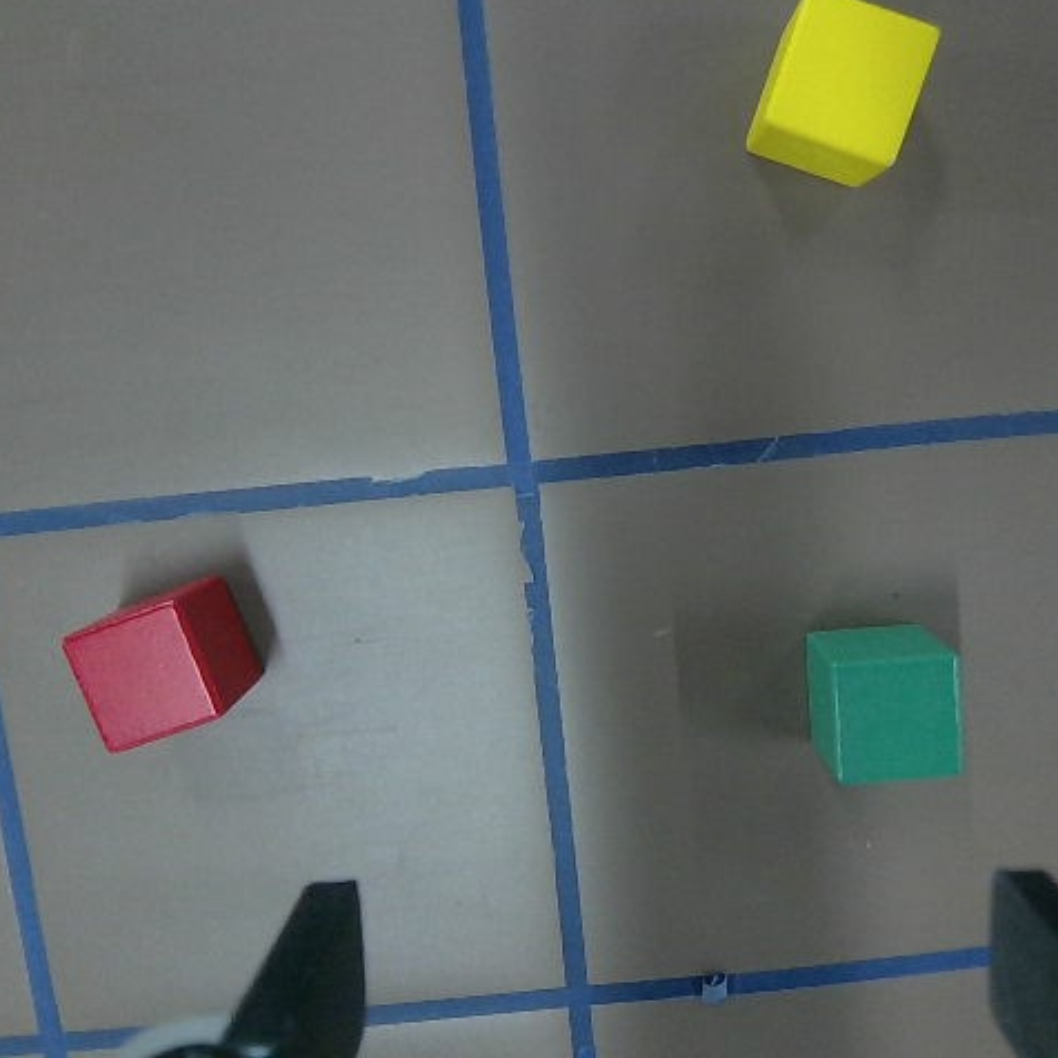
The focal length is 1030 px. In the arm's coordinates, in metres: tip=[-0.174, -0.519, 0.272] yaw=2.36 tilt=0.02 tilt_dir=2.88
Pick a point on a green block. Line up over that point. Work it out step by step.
Green block: pixel (885, 685)
Where the gripper would land: (613, 593)
Offset right in the image ≈ 0.102 m
Offset up in the image ≈ -0.029 m
Image right, in the arm's axes = (cos(yaw), sin(yaw)) = (cos(2.36), sin(2.36)) = (-0.710, 0.704)
Image up, in the arm's axes = (-sin(yaw), cos(yaw)) = (-0.704, -0.710)
Move = offset right × image right + offset up × image up = 0.102 × (-0.710, 0.704) + (-0.029) × (-0.704, -0.710) = (-0.052, 0.092) m
Target = tip + move = (-0.174, -0.519) + (-0.052, 0.092) = (-0.226, -0.427) m
Distance to move = √((-0.052)² + 0.092²) = 0.106 m
Already lined up (within 0.02 m)? 0.106 ≥ 0.02, so no
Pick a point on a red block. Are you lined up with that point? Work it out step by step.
Red block: pixel (165, 667)
Where the gripper would land: (613, 593)
Offset right in the image ≈ -0.173 m
Offset up in the image ≈ -0.016 m
Image right, in the arm's axes = (cos(yaw), sin(yaw)) = (cos(2.36), sin(2.36)) = (-0.710, 0.704)
Image up, in the arm's axes = (-sin(yaw), cos(yaw)) = (-0.704, -0.710)
Move = offset right × image right + offset up × image up = -0.173 × (-0.710, 0.704) + (-0.016) × (-0.704, -0.710) = (0.134, -0.110) m
Target = tip + move = (-0.174, -0.519) + (0.134, -0.110) = (-0.040, -0.629) m
Distance to move = √(0.134² + (-0.110)²) = 0.173 m
Lined up (within 0.02 m)? 0.173 ≥ 0.02, so no
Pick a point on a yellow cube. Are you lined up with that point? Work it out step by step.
Yellow cube: pixel (852, 58)
Where the gripper would land: (613, 593)
Offset right in the image ≈ 0.086 m
Offset up in the image ≈ 0.198 m
Image right, in the arm's axes = (cos(yaw), sin(yaw)) = (cos(2.36), sin(2.36)) = (-0.710, 0.704)
Image up, in the arm's axes = (-sin(yaw), cos(yaw)) = (-0.704, -0.710)
Move = offset right × image right + offset up × image up = 0.086 × (-0.710, 0.704) + 0.198 × (-0.704, -0.710) = (-0.200, -0.080) m
Target = tip + move = (-0.174, -0.519) + (-0.200, -0.080) = (-0.374, -0.599) m
Distance to move = √((-0.200)² + (-0.080)²) = 0.215 m
Lined up (within 0.02 m)? 0.215 ≥ 0.02, so no
